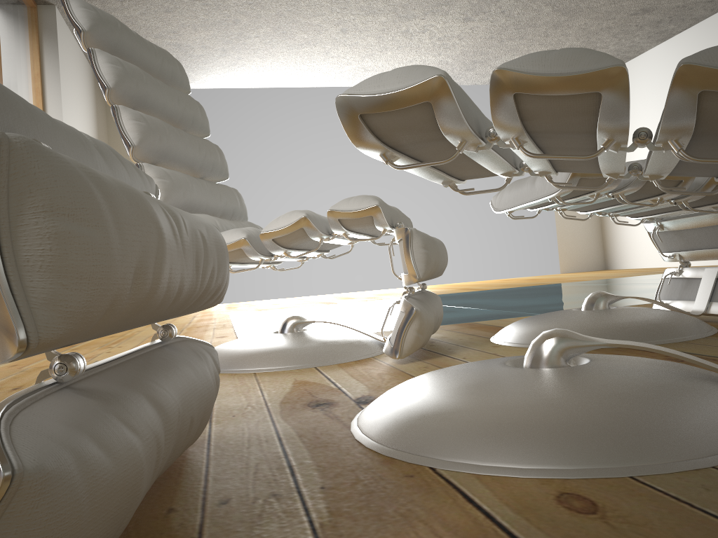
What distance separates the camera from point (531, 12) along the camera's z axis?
566 centimetres

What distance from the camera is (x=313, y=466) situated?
680 millimetres

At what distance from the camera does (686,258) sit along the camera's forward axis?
178cm

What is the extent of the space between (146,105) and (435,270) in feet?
2.95

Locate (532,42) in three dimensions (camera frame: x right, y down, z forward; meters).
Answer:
(1.79, -2.15, 6.43)

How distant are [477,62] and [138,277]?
7001 millimetres

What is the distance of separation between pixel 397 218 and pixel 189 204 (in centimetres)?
54

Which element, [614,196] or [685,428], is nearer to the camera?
[685,428]

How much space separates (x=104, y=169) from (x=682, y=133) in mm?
588

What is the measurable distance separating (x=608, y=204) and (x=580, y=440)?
1184mm

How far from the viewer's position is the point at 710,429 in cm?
62

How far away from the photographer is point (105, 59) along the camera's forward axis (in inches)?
60.5

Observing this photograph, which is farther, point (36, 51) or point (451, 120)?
point (36, 51)

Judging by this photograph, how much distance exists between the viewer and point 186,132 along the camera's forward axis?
1948mm

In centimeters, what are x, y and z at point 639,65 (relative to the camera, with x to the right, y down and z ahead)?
(323, -213, 716)

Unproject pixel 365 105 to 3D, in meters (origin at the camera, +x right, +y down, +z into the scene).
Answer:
(0.01, -0.15, 0.65)

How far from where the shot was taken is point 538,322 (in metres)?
1.56

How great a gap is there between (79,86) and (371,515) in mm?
5743

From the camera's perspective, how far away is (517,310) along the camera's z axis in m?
2.59

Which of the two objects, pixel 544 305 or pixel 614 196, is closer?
pixel 614 196

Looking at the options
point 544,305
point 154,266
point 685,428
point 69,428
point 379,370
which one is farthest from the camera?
point 544,305

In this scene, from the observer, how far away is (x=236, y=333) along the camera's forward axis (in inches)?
102

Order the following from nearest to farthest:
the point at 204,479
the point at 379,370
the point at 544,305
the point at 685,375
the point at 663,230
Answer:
the point at 204,479, the point at 685,375, the point at 379,370, the point at 663,230, the point at 544,305
